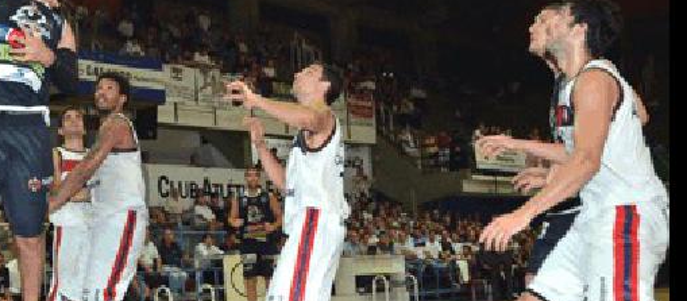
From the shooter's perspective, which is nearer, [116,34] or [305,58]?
[116,34]

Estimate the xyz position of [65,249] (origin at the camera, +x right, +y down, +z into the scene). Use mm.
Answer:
(-1628, 586, 6183)

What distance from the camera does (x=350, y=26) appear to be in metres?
29.4

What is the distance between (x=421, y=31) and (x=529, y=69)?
3215mm

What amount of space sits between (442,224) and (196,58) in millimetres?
6421

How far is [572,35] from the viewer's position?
4.55 metres

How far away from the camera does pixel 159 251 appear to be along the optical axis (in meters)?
15.0

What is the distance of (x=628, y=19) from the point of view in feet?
87.2

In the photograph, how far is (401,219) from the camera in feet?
73.6

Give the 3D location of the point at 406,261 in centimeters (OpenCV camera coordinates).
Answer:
(113, 199, 1979)

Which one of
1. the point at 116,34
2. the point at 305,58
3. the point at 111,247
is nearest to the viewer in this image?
the point at 111,247

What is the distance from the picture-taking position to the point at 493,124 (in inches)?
1214

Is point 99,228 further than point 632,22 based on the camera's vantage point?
No

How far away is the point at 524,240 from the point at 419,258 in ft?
16.0

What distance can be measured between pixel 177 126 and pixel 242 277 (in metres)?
7.07

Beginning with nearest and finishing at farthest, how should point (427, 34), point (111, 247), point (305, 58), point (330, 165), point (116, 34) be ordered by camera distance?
point (330, 165) → point (111, 247) → point (116, 34) → point (305, 58) → point (427, 34)

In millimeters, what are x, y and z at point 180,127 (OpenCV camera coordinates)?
(-3545, -493, 23185)

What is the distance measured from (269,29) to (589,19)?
894 inches

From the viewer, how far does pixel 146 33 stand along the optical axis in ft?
72.6

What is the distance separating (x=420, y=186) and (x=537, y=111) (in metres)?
5.86

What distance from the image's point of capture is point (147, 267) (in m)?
14.0

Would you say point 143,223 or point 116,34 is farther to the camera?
point 116,34

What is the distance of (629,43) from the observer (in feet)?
89.2
